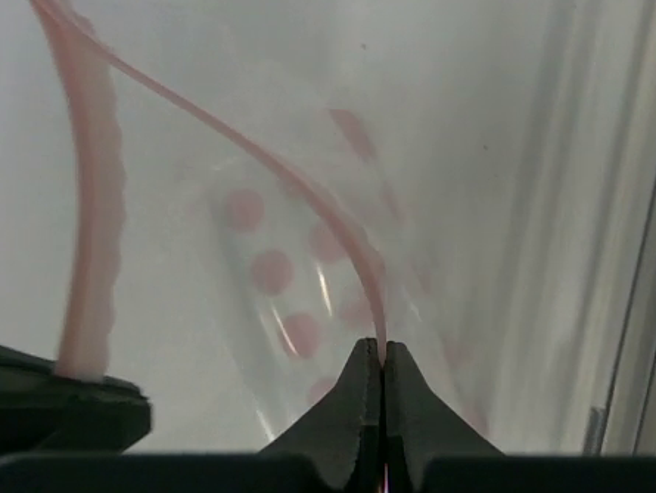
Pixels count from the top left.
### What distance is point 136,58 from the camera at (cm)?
36.7 cm.

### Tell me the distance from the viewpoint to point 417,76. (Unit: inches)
12.2 in.

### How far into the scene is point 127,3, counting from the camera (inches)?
14.7 in.

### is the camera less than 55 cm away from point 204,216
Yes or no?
Yes.

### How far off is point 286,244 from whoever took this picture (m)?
0.327 m.

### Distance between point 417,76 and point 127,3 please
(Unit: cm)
19.0 cm.

